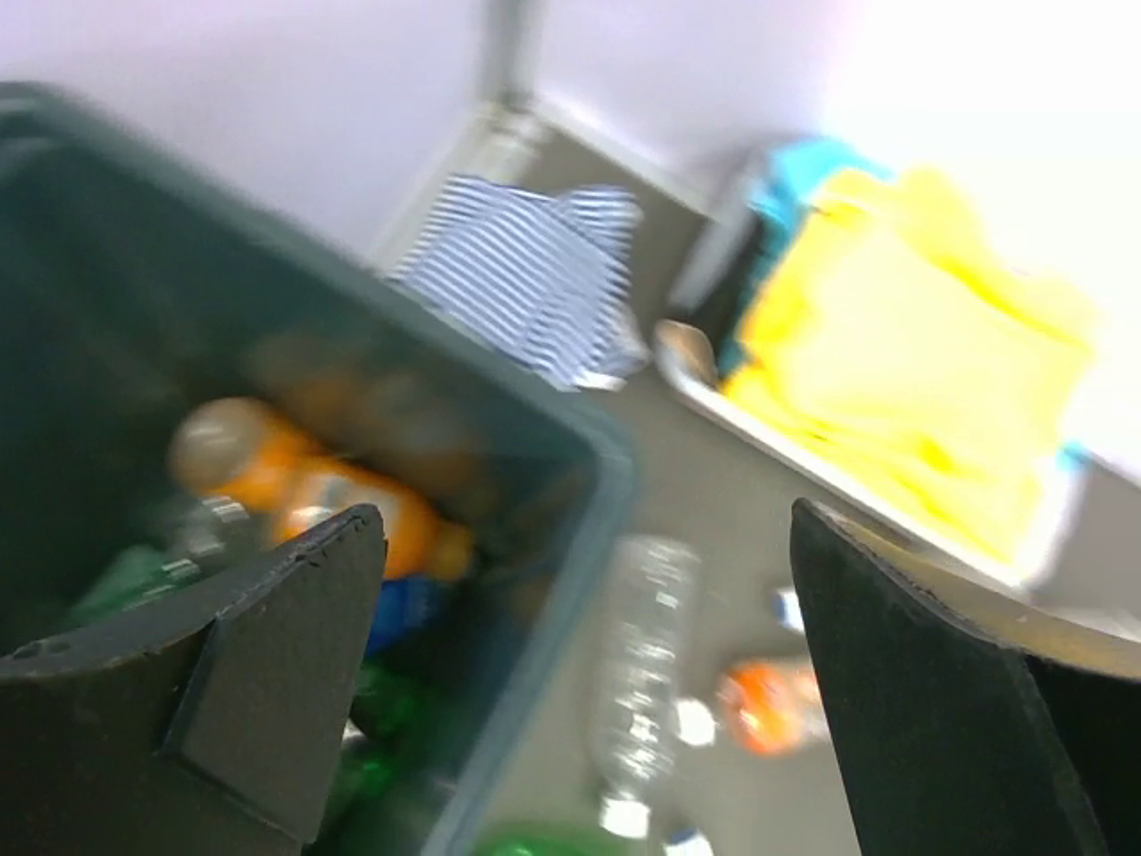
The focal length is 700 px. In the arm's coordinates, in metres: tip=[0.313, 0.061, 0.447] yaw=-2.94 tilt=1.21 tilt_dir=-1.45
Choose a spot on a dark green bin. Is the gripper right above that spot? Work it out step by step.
Dark green bin: at (155, 295)
Spot straight below the gripper: (471, 624)
Offset right in the picture ≈ -0.175 m
Offset up in the picture ≈ 0.139 m
Picture right, in the arm's axes = (cos(yaw), sin(yaw)) = (cos(-2.94), sin(-2.94)) = (-0.980, -0.200)
Picture up, in the arm's axes = (-sin(yaw), cos(yaw)) = (0.200, -0.980)
Move = offset right × picture right + offset up × picture up = -0.175 × (-0.980, -0.200) + 0.139 × (0.200, -0.980) = (0.199, -0.101) m
Target = tip + move = (0.313, 0.061) + (0.199, -0.101) = (0.512, -0.040) m
Distance to move = √(0.199² + (-0.101)²) = 0.223 m
Lined up (within 0.02 m)? 0.223 ≥ 0.02, so no
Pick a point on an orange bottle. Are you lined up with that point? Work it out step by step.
Orange bottle: at (236, 450)
Spot straight below the gripper: (471, 624)
Offset right in the picture ≈ -0.156 m
Offset up in the picture ≈ 0.093 m
Picture right, in the arm's axes = (cos(yaw), sin(yaw)) = (cos(-2.94), sin(-2.94)) = (-0.980, -0.200)
Picture up, in the arm's axes = (-sin(yaw), cos(yaw)) = (0.200, -0.980)
Move = offset right × picture right + offset up × picture up = -0.156 × (-0.980, -0.200) + 0.093 × (0.200, -0.980) = (0.171, -0.060) m
Target = tip + move = (0.313, 0.061) + (0.171, -0.060) = (0.484, 0.001) m
Distance to move = √(0.171² + (-0.060)²) = 0.181 m
Lined up (within 0.02 m)? 0.181 ≥ 0.02, so no
